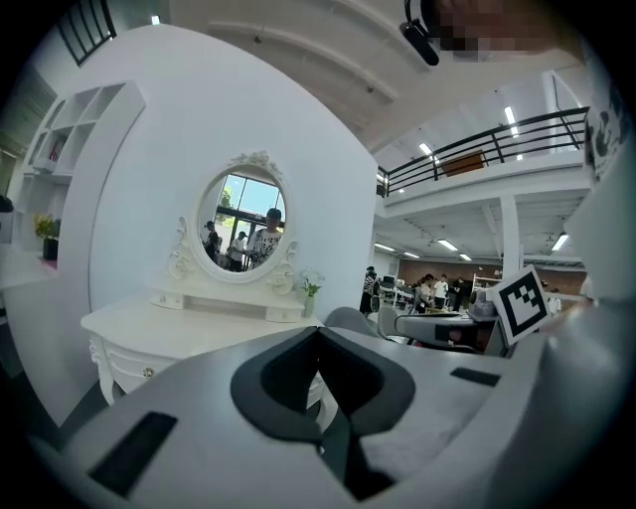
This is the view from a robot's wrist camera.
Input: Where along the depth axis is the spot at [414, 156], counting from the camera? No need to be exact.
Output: 13 ft from the camera.
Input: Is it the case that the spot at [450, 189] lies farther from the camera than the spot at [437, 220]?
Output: No
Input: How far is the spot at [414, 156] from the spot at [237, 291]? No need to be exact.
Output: I get 20 ft.
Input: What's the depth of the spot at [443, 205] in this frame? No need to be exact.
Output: The camera is 7 ft from the spot at [443, 205].
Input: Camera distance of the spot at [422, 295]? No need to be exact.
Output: Maybe 10 ft.
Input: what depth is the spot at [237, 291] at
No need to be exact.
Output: Its depth is about 2 ft.
